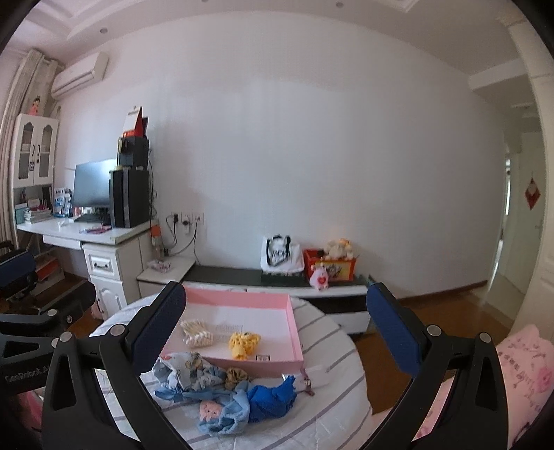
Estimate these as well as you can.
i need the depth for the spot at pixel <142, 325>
Around 0.2 feet.

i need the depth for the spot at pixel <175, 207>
Looks like 5.0 feet.

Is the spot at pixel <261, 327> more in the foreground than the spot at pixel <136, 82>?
Yes.

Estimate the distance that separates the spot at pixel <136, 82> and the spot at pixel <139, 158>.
Close to 2.7 feet.

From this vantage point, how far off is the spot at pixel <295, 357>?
Somewhere near 1.2 feet.

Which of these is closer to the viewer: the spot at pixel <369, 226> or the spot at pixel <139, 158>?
The spot at pixel <139, 158>, by the look of it.

